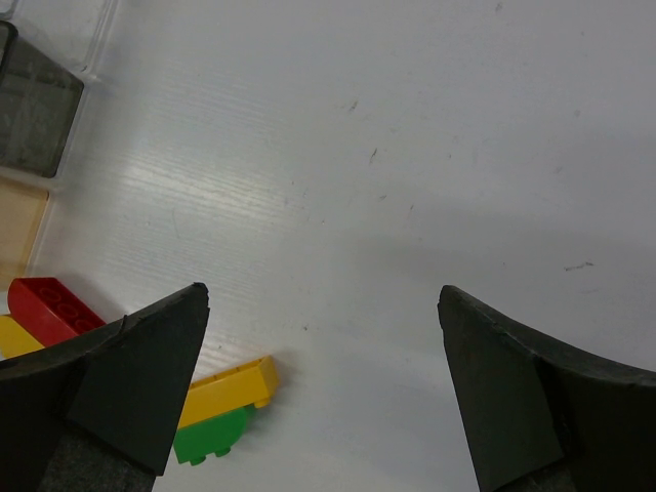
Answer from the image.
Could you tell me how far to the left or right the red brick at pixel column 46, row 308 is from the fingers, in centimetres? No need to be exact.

17 centimetres left

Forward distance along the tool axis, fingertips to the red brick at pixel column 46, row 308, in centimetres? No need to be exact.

4 centimetres

